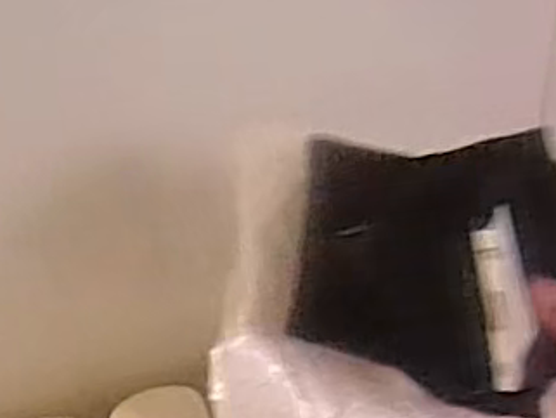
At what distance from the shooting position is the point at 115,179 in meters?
0.53

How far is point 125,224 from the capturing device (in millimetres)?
540

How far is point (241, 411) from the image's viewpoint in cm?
34.8

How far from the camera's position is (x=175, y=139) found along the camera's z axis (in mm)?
531

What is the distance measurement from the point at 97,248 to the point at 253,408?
0.698ft

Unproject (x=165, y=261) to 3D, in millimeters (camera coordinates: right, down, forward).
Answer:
(-60, 28, 551)

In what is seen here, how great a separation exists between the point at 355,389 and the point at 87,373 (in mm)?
231

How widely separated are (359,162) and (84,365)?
247 millimetres

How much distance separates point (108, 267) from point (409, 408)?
0.751 feet

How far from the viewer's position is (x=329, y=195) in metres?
0.36

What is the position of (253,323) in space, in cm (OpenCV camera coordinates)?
(-0.8, 3.9, 34.8)

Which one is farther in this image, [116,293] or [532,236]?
[116,293]

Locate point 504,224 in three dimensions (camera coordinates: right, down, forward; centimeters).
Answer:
(8.1, 0.6, 36.2)

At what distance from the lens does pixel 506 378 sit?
305mm

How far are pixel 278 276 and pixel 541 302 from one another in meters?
0.10

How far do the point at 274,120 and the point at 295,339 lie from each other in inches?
8.24

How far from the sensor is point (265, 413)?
35.0 centimetres

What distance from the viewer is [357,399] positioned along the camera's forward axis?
357 millimetres

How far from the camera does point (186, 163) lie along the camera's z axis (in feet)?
1.76

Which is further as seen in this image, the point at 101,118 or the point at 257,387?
the point at 101,118
